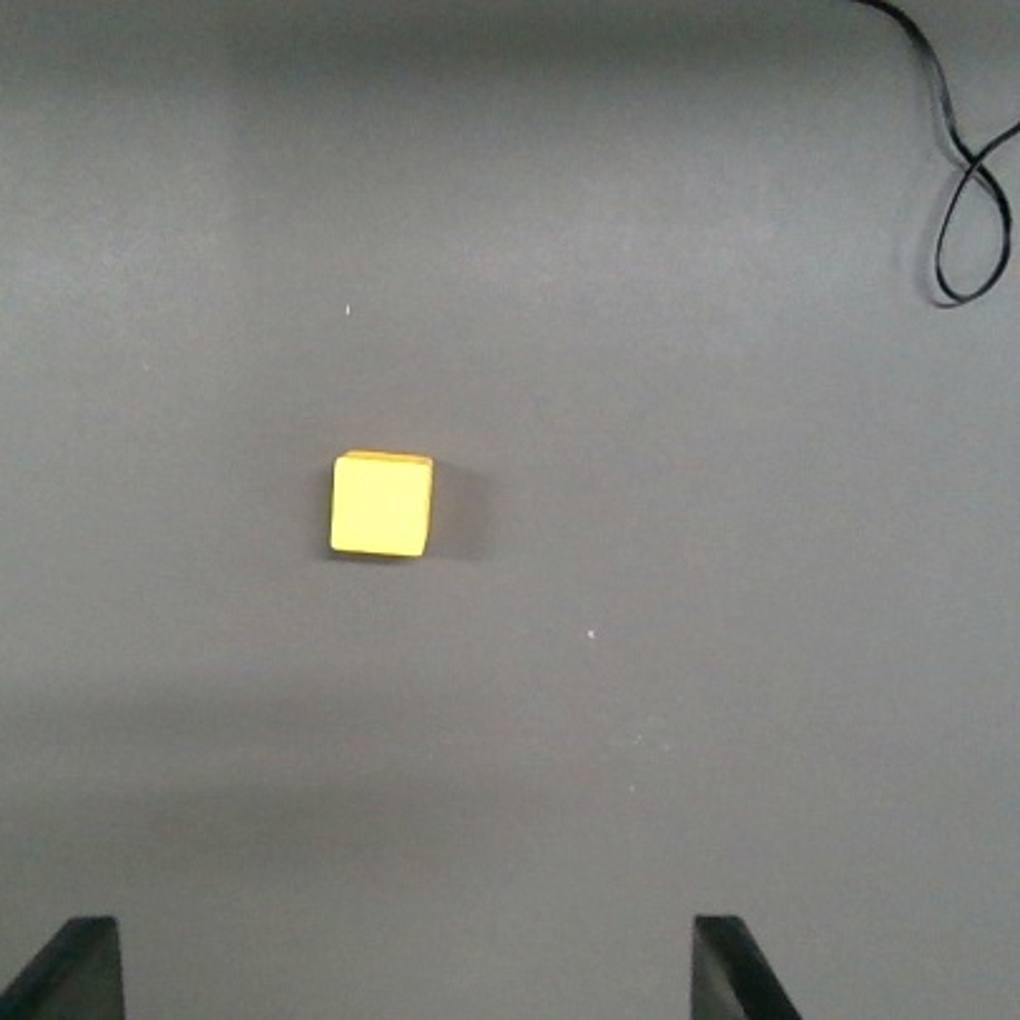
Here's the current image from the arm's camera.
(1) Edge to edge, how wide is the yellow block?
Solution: approximately 5.2 cm
